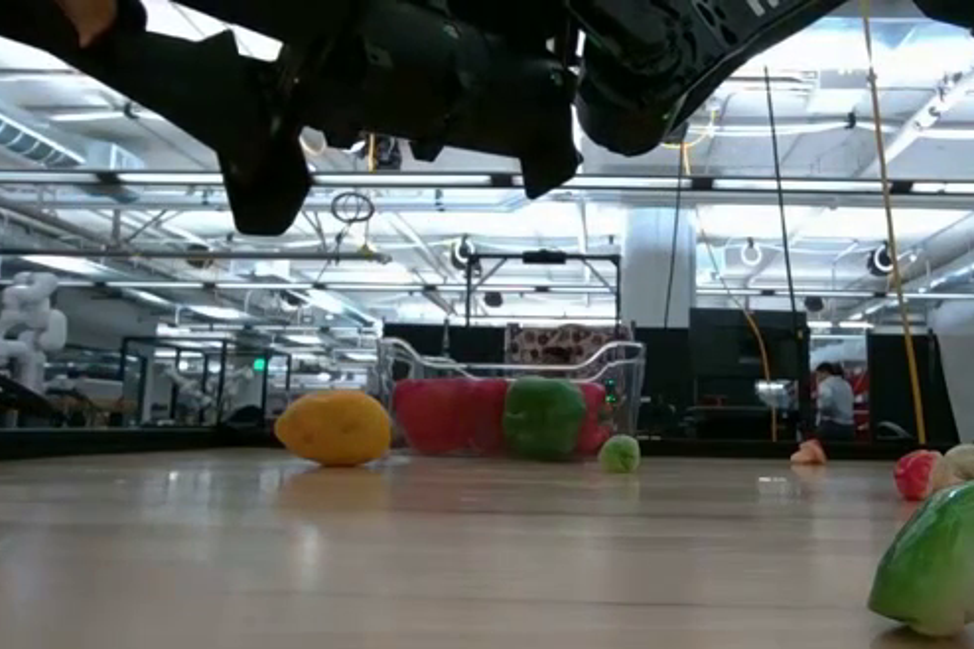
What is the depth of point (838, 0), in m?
0.359
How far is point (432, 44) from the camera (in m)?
0.269
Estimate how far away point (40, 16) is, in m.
0.197
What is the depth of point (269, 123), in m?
0.271
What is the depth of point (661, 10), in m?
0.301
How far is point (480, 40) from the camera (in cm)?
28.8
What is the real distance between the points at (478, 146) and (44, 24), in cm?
16.4
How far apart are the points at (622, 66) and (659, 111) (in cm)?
3.0
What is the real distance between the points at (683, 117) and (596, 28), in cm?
8.1
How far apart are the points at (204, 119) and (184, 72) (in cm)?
1.9
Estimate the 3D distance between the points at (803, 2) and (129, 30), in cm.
30.2
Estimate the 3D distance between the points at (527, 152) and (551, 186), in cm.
2.1
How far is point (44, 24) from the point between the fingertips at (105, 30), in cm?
1.8
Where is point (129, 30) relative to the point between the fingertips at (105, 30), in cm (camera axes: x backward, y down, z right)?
-2.4, -1.2, -0.9
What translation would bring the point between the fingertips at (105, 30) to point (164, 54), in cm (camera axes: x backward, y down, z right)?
-3.0, -0.6, 0.0
